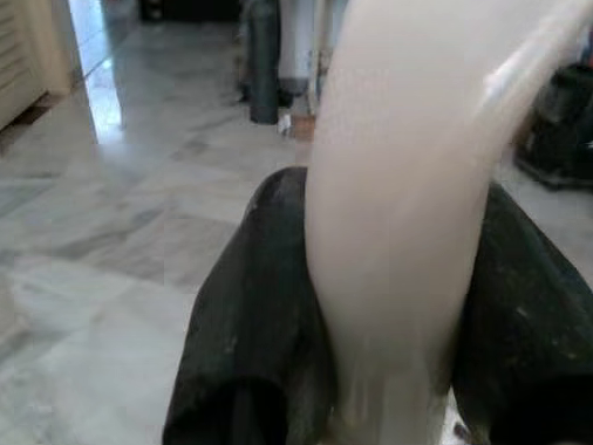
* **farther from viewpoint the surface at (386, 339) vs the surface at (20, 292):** The surface at (20, 292).
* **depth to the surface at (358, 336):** 62 mm.
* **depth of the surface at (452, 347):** 65 mm.
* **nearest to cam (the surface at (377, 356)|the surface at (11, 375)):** The surface at (377, 356).
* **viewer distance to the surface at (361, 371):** 65 mm.
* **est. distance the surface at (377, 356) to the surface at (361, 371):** 4 mm.
